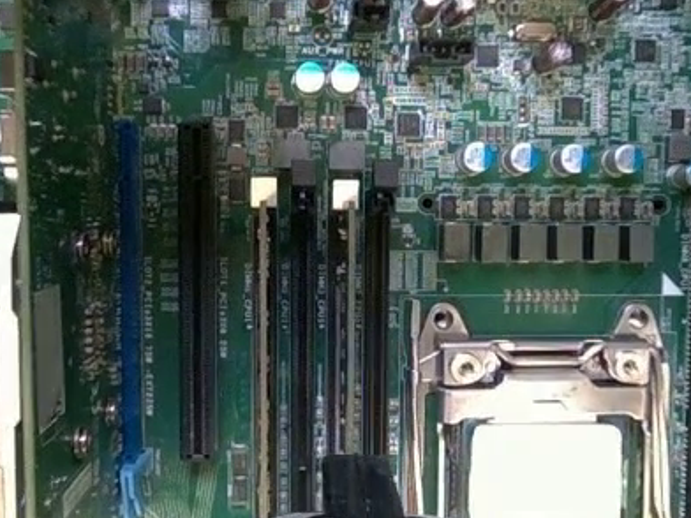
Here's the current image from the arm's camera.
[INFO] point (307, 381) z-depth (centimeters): 19
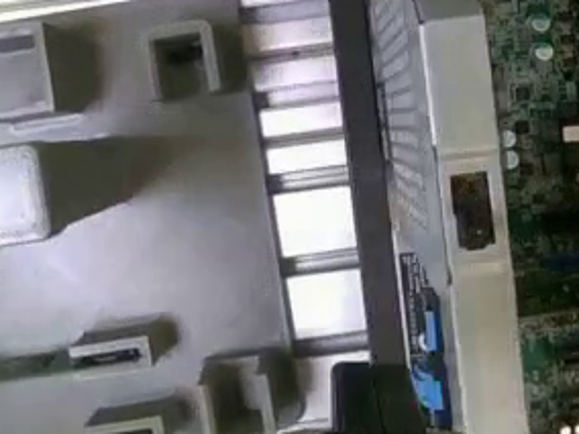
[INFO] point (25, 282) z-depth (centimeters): 38
